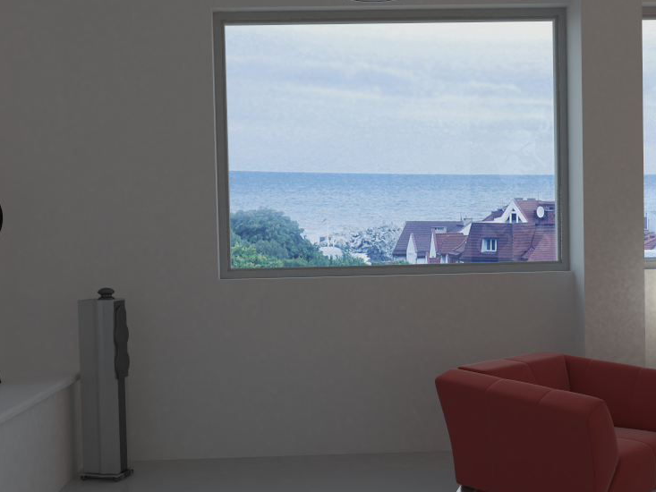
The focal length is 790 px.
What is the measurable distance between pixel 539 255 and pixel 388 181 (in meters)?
1.16

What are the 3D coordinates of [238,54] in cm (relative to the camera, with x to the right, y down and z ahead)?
(-61, -130, 543)

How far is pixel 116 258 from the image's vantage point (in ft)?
17.4

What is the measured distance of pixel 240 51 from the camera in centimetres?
544

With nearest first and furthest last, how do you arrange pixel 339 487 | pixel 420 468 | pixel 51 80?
pixel 339 487 → pixel 420 468 → pixel 51 80

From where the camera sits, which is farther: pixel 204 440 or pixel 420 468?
pixel 204 440

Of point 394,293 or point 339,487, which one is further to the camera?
point 394,293

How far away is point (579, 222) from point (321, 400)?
6.84 ft

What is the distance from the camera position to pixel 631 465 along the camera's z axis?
373 cm

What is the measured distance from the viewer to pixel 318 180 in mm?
5446

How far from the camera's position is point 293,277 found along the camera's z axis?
5.37 metres

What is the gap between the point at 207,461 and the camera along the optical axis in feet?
17.2

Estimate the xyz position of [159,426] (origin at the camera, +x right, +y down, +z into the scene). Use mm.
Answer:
(-1127, 1209, 5304)

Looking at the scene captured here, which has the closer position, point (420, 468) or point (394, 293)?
point (420, 468)

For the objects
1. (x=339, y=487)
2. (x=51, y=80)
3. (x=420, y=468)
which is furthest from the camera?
(x=51, y=80)

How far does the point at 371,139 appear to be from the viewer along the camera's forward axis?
5.45m

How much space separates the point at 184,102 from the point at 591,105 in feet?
8.72

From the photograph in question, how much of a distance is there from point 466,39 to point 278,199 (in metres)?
1.69

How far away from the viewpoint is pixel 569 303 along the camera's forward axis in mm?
5349

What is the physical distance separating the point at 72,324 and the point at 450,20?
129 inches

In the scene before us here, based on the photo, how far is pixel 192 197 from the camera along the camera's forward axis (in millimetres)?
5306

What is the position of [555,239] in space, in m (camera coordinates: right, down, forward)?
(1.58, -0.05, 5.48)

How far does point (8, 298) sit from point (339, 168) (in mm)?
2370
